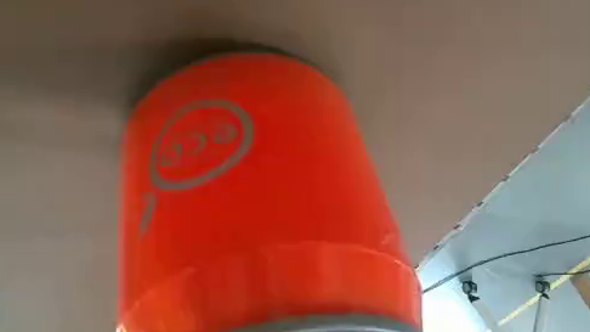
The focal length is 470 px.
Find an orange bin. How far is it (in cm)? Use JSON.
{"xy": [261, 236], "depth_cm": 21.3}
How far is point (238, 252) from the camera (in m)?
0.210
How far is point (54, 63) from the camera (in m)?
0.300
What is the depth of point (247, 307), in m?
0.197
